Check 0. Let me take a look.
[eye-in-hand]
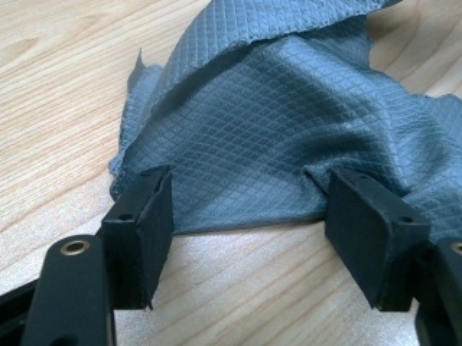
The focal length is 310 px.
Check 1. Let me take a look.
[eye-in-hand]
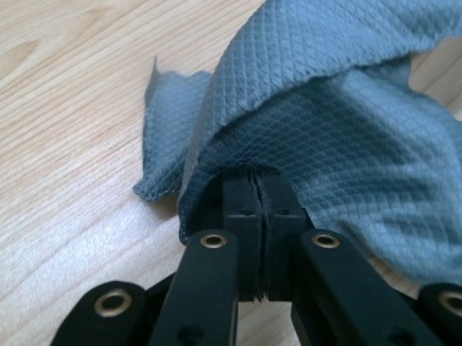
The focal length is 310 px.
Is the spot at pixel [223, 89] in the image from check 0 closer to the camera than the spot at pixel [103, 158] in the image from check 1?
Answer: yes
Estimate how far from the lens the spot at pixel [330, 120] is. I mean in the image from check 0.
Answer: 96 millimetres
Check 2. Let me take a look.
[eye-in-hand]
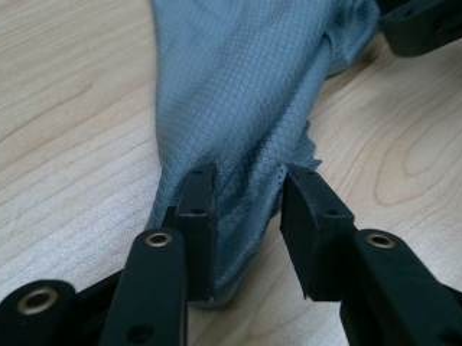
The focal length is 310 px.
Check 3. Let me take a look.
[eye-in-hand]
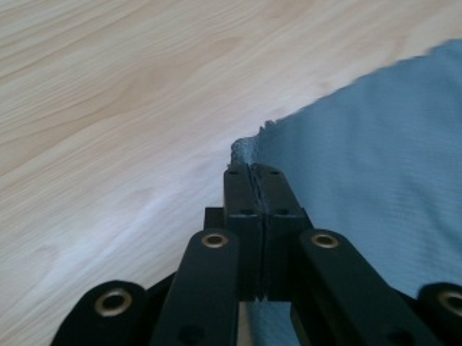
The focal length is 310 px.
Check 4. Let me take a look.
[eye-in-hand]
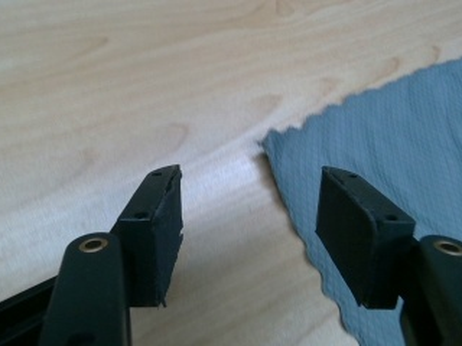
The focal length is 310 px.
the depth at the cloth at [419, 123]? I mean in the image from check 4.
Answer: 168 millimetres
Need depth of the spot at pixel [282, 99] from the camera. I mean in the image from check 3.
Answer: 178 millimetres
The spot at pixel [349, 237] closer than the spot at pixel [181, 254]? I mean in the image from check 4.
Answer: yes
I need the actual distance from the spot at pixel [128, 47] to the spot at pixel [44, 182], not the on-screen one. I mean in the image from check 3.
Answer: 96 millimetres
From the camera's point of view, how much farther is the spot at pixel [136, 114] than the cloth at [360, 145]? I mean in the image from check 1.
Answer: 49 millimetres
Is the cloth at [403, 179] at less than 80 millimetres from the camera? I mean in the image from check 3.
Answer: no
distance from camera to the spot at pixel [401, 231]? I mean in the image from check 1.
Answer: 88 millimetres
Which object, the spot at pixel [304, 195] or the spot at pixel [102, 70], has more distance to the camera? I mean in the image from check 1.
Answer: the spot at pixel [102, 70]
